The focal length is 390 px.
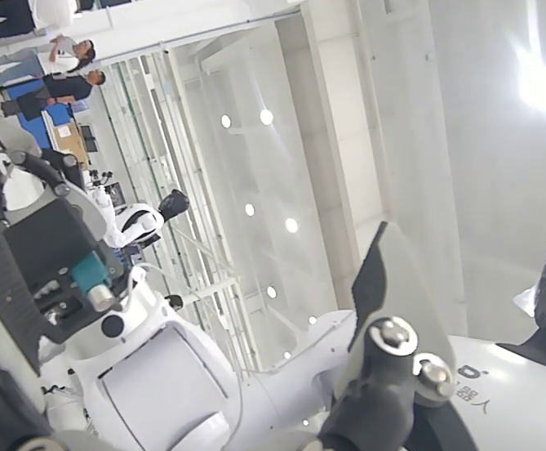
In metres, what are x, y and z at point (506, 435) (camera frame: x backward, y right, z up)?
(-0.344, 0.182, -0.165)

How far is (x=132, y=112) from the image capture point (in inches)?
219.43

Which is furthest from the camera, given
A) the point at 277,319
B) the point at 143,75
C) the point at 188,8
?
the point at 277,319

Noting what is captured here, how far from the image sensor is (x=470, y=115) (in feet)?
13.285

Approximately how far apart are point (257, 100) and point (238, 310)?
3319mm

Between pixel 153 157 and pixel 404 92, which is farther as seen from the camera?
pixel 153 157

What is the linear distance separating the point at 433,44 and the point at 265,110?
2236 mm

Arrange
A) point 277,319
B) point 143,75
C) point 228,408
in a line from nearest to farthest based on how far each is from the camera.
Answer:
1. point 228,408
2. point 143,75
3. point 277,319

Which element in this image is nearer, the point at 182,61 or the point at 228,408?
the point at 228,408

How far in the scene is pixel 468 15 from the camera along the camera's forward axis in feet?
11.929

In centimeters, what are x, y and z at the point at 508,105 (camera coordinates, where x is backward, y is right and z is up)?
(-375.7, 202.5, 104.3)

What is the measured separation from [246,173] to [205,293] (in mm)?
2048

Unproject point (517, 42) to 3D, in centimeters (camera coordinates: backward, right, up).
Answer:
(-344.9, 196.7, 148.5)

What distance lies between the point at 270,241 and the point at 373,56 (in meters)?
3.170

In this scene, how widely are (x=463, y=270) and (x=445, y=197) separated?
2.967ft

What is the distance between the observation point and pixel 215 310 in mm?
6315

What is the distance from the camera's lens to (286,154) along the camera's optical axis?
5.762 meters

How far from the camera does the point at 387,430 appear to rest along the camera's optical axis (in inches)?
2.92

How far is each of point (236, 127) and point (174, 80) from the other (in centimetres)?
119.8

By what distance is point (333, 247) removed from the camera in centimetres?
599.1

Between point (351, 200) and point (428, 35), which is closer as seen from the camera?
point (428, 35)

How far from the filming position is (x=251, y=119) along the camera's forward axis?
5763 mm

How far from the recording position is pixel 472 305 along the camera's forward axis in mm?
5038
